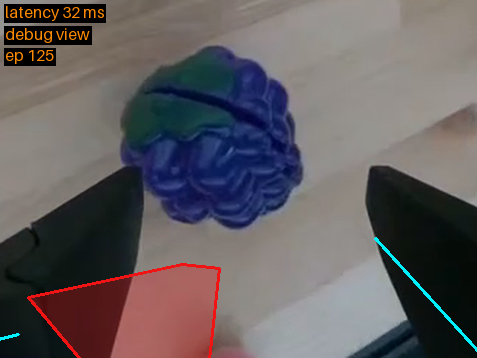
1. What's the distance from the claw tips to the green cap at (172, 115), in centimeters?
3.2 centimetres
